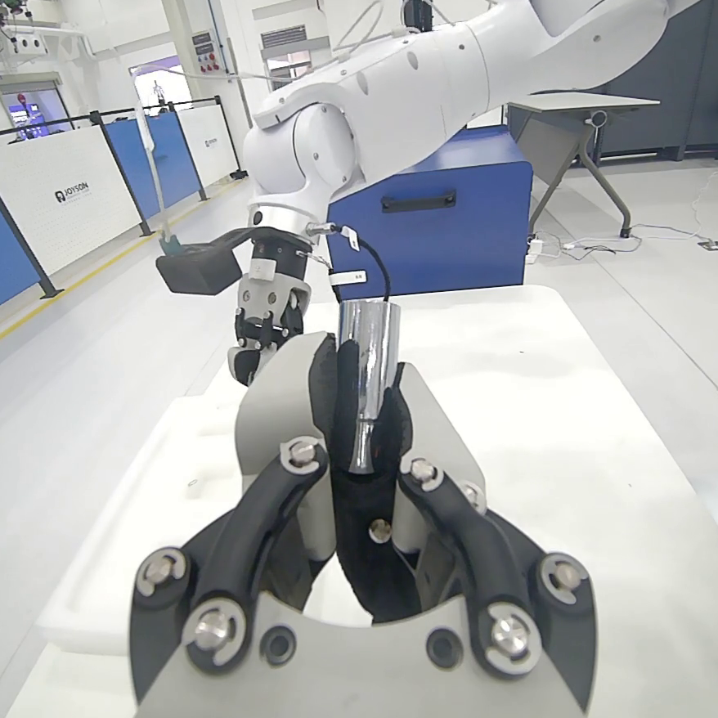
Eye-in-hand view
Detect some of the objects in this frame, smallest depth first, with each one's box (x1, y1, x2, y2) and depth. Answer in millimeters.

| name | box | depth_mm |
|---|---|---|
| blue cabinet | [329, 126, 532, 299] | 745 |
| white folding table | [509, 92, 660, 237] | 2353 |
| blue barrier panel | [105, 119, 159, 219] | 3831 |
| blue barrier panel | [147, 111, 200, 207] | 4673 |
| white barrier panel | [177, 104, 237, 185] | 5221 |

